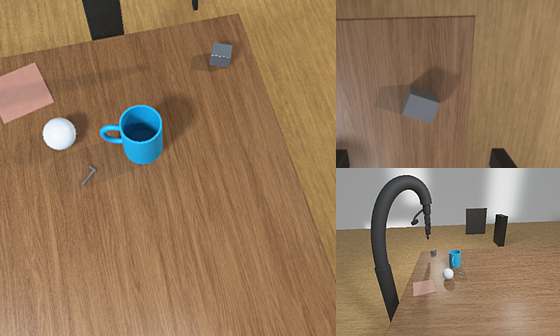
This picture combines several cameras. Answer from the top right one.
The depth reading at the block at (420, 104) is 21.7 cm.
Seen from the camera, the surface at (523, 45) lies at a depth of 102.8 cm.
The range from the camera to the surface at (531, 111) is 118.0 cm.
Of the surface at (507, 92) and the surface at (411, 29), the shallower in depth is the surface at (411, 29).
